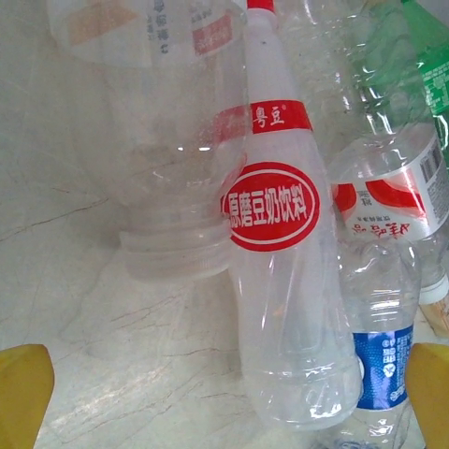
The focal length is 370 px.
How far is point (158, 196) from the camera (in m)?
0.123
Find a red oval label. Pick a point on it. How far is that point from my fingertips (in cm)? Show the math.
Where the fingertips would meet: at (228, 364), depth ≈ 9.3 cm
Red oval label: at (271, 206), depth ≈ 15.1 cm
Ahead = object depth − fingertip depth = 15.1 − 9.3 = 5.8 cm
Right of the fingertips ≈ 1.8 cm
Down from the fingertips ≈ -4.3 cm
Total distance = √(ahead² + right² + down²) = √(5.8² + 1.8² + (-4.3)²) = 7.4 cm
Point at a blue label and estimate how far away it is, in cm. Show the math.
Position in the image: (383, 351)
Opposite edges: (383, 332), (387, 408)
Size in pixels = √((387 − 383)² + (408 − 332)²) = 76 px
Physical size ≈ 4.1 cm
Distance from the camera = focal length × physical size ÷ size in pixels = 370 × 4.1 ÷ 76 = 20.0 cm
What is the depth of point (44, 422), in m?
0.137
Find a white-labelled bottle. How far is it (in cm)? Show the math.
Position in the image: (300, 369)
Opposite edges: (246, 29), (310, 429)
Size in pixels = √((310 − 246)² + (429 − 29)²) = 405 px
Physical size ≈ 17.7 cm
Distance from the camera = focal length × physical size ÷ size in pixels = 370 × 17.7 ÷ 405 = 16.2 cm
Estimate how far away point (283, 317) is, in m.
0.156
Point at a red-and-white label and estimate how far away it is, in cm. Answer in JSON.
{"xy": [406, 203], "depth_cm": 20.4}
